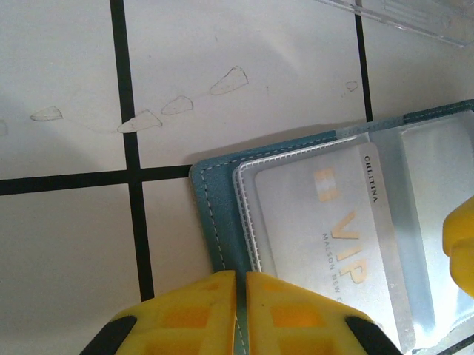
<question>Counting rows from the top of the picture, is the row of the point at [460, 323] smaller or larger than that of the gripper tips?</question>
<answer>larger</answer>
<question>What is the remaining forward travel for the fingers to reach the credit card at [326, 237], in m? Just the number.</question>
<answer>0.015</answer>
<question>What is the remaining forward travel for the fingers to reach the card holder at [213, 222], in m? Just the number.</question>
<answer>0.008</answer>
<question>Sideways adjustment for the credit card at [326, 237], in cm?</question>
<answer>3.1 to the right</answer>
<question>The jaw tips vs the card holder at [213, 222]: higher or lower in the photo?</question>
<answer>lower</answer>
